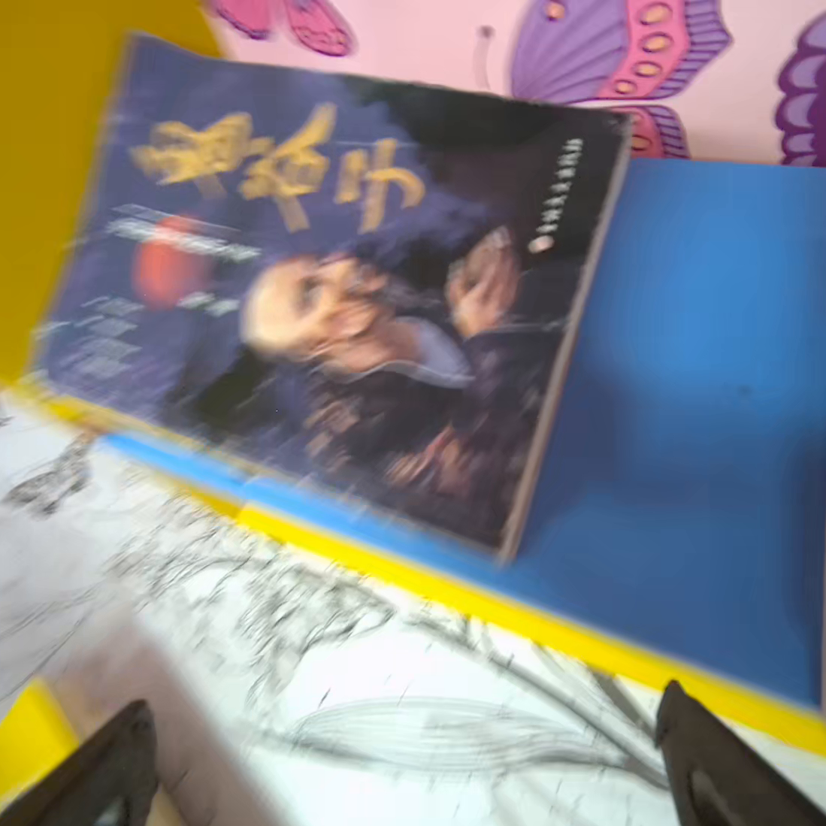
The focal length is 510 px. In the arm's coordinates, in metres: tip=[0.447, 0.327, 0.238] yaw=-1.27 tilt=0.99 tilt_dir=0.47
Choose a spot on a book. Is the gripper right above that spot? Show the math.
Book: pixel (322, 295)
Spot straight below the gripper: (501, 731)
Offset right in the image ≈ -0.035 m
Offset up in the image ≈ 0.132 m
Image right, in the arm's axes = (cos(yaw), sin(yaw)) = (cos(-1.27), sin(-1.27)) = (0.296, -0.955)
Image up, in the arm's axes = (-sin(yaw), cos(yaw)) = (0.955, 0.296)
Move = offset right * image right + offset up * image up = -0.035 * (0.296, -0.955) + 0.132 * (0.955, 0.296) = (0.116, 0.072) m
New position = tip + move = (0.447, 0.327) + (0.116, 0.072) = (0.563, 0.399) m
Length of the move = sqrt(0.116^2 + 0.072^2) = 0.137 m
Lined up (within 0.02 m)? 0.137 >= 0.02, so no
